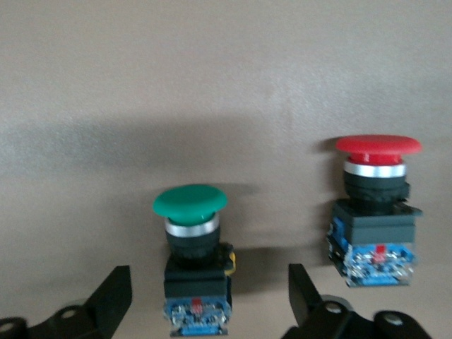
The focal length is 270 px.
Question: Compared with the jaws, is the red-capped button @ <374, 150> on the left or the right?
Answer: Right.

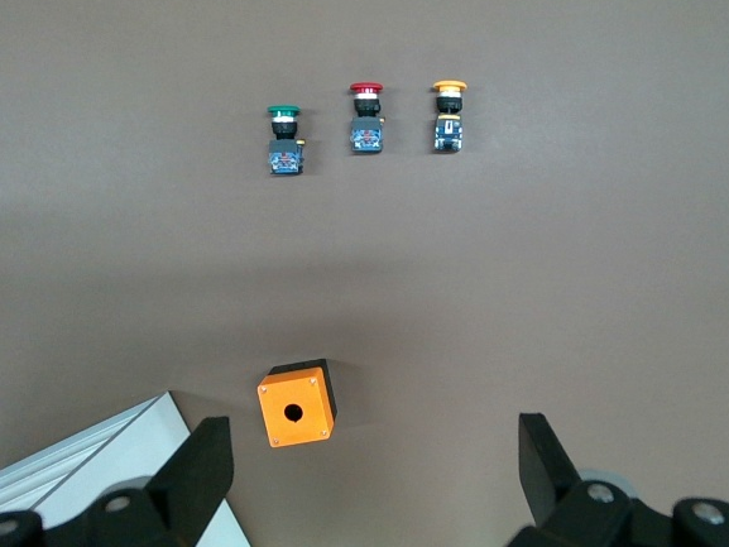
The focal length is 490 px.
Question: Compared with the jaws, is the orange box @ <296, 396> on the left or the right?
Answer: Left.

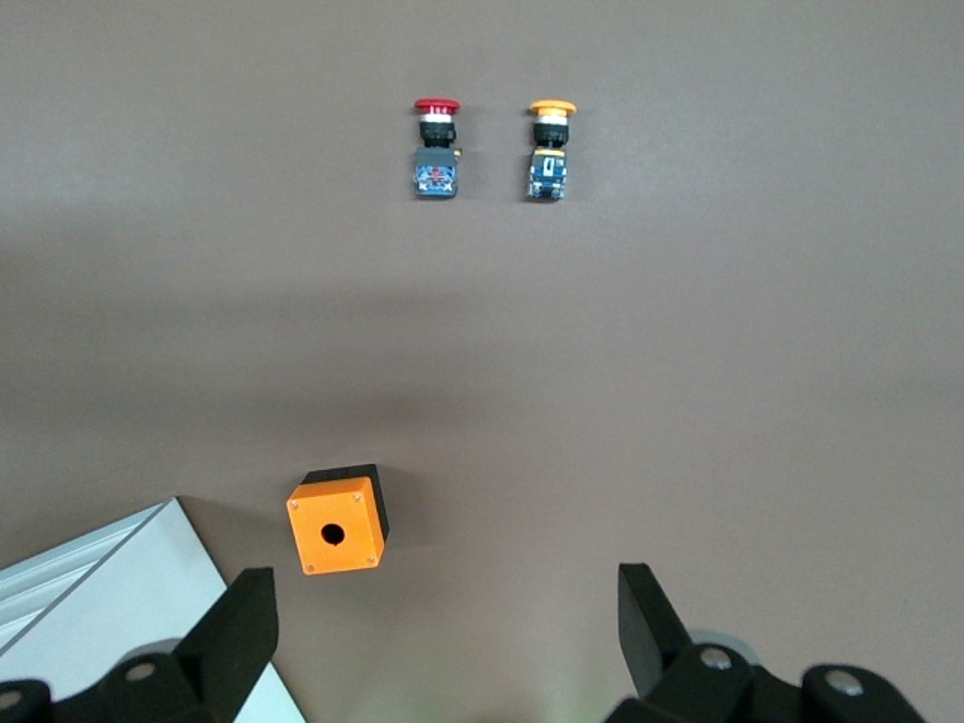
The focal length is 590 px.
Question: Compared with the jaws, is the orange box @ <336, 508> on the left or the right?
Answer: Left.

